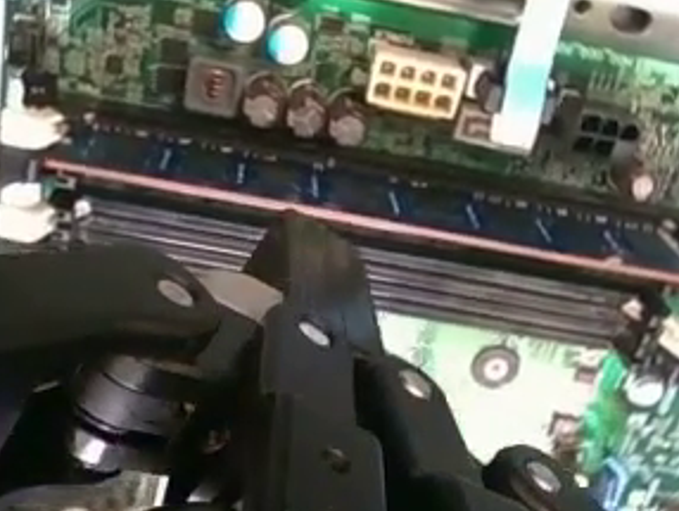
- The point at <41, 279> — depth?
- 98 mm
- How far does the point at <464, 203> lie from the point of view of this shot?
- 196 mm
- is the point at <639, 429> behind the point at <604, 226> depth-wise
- yes
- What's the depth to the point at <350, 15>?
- 197 mm
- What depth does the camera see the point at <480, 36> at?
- 201 mm
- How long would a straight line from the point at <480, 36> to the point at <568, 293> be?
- 63 mm
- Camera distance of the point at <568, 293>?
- 222 mm
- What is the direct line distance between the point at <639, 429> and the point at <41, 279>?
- 189 mm
